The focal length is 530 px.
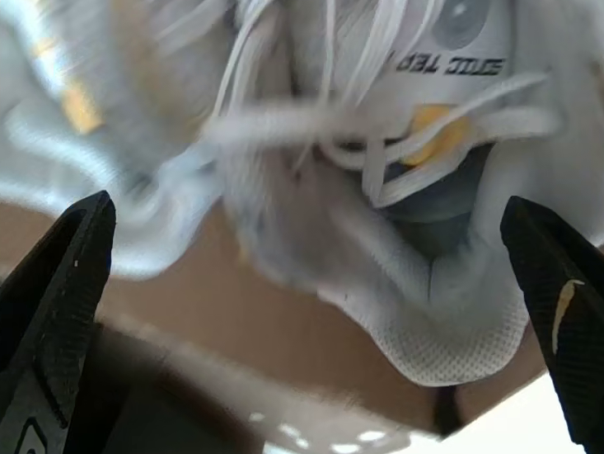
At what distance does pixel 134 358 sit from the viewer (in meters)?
0.463

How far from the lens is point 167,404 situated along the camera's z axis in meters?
0.465

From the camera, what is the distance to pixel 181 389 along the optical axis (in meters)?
0.484

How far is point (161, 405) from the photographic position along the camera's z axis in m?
0.456

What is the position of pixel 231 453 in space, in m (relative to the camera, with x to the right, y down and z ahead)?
(-0.067, 0.214, 0.497)

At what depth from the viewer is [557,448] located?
423 mm

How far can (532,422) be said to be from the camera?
0.407m

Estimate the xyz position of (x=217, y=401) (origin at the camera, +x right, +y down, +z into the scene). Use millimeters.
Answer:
(-80, 163, 490)

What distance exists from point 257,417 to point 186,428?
0.069 metres

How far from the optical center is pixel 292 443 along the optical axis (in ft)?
1.696

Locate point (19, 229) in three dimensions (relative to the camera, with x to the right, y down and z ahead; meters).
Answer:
(-0.113, 0.001, 0.205)

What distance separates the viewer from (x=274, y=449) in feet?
1.748

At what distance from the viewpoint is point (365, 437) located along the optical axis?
0.473 m
